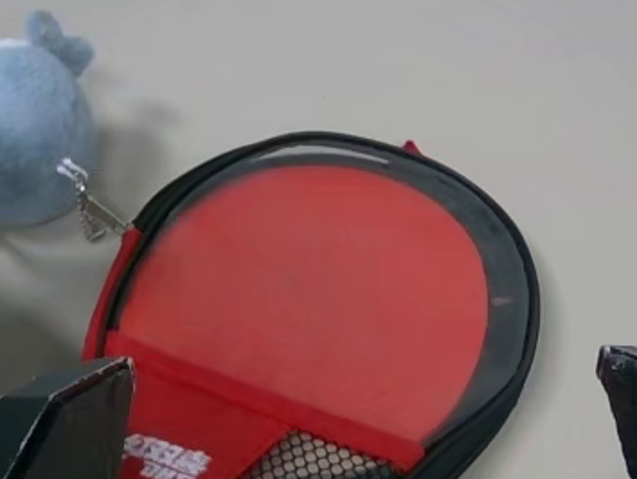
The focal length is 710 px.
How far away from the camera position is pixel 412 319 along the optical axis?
0.28 m

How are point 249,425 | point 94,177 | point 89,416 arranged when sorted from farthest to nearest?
point 94,177, point 249,425, point 89,416

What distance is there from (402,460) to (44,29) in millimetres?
237

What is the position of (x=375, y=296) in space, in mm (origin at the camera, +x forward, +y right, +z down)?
(287, 23, 23)

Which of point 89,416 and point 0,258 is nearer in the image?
point 89,416

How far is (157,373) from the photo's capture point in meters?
0.26

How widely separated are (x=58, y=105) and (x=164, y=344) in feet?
0.37

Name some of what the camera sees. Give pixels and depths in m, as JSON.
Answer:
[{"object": "case", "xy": [312, 280], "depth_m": 0.293}]

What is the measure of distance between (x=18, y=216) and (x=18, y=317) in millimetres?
44

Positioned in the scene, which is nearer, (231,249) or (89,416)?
(89,416)

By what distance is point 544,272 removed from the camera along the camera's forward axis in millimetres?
309

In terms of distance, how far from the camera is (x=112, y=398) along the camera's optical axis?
93 millimetres

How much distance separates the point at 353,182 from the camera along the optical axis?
0.33 metres

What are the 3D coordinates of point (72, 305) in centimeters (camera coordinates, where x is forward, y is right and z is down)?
(29.3, -10.3, 2.7)

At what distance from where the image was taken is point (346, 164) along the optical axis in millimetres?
335

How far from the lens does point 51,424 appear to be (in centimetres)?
7.1

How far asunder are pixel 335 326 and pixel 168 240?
0.275 feet

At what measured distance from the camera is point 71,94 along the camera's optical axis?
30.4 centimetres
